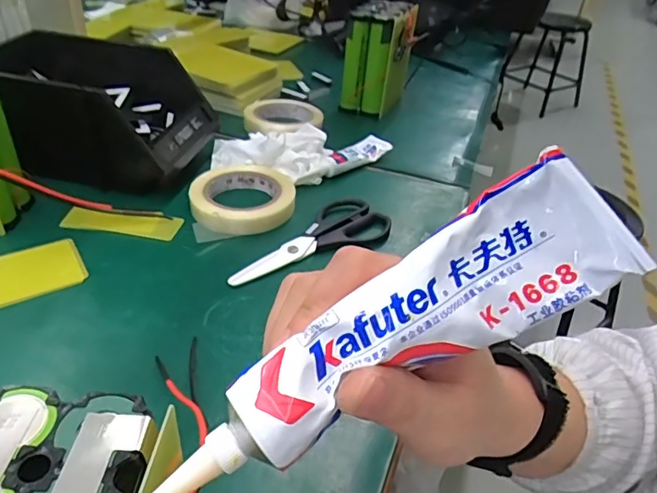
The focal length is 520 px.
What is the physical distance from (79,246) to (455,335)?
0.433 meters

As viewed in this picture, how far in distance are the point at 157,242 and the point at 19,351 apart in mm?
166

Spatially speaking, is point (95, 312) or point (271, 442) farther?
point (95, 312)

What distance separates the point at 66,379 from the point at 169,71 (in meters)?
0.394

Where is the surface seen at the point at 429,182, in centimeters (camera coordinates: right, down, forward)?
(12.4, -7.8, 66.0)

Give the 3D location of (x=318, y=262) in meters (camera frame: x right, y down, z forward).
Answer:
(-0.010, 0.016, 0.521)

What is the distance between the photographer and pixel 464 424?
0.191m

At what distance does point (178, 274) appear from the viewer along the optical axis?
47.9 cm

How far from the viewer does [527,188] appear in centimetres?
17.5

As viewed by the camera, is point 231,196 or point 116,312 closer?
point 116,312

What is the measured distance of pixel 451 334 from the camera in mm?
166

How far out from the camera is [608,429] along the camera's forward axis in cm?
30.6

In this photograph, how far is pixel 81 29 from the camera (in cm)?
75.3

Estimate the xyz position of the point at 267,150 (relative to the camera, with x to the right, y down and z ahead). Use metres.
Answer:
(-0.073, -0.114, 0.626)

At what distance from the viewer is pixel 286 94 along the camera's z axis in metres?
0.859

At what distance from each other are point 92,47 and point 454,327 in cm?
61.9

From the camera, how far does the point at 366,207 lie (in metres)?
0.580

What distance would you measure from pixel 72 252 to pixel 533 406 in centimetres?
41.9

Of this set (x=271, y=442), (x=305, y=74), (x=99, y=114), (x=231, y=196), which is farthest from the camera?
(x=305, y=74)

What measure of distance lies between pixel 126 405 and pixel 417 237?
0.408m

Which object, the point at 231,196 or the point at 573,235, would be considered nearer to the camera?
the point at 573,235

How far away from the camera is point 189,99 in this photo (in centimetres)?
63.3

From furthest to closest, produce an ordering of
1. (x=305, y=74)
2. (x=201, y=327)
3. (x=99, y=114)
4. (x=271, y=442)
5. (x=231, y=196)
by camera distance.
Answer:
(x=305, y=74)
(x=231, y=196)
(x=99, y=114)
(x=201, y=327)
(x=271, y=442)
